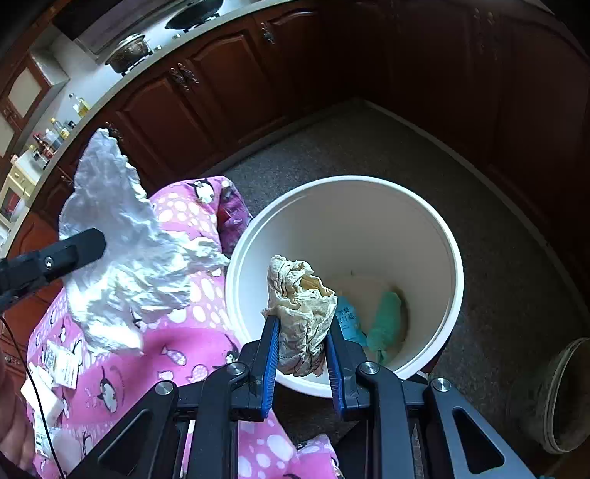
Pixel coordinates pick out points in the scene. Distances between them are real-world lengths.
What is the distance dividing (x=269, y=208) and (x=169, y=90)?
100.5 cm

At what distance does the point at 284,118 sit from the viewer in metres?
1.21

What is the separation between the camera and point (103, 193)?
9.6 cm

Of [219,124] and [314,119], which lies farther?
[314,119]

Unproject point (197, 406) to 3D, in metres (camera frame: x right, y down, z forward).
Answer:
(-0.031, 0.051, 0.056)

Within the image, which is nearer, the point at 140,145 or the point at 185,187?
the point at 185,187

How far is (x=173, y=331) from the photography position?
0.18 meters

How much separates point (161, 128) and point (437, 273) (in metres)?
1.24

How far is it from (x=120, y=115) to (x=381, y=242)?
1222 mm

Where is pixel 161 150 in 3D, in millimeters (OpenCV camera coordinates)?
(-685, -476, 1035)

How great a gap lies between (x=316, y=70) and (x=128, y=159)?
108.2cm

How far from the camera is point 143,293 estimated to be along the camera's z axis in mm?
117

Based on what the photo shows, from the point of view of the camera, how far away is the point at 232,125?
1.12 metres

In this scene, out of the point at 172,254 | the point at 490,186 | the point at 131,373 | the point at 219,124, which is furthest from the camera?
the point at 219,124

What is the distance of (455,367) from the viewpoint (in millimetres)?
464

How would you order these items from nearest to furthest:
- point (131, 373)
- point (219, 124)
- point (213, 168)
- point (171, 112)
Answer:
point (131, 373)
point (171, 112)
point (219, 124)
point (213, 168)

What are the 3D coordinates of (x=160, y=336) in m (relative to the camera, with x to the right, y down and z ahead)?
(-0.119, 0.083, 0.173)

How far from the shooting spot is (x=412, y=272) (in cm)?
35.2

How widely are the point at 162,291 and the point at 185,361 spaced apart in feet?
0.26

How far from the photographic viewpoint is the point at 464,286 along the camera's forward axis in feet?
1.88

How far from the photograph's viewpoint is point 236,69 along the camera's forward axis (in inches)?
35.39

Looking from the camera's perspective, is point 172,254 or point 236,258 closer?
point 172,254

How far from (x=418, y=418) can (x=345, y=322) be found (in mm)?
373
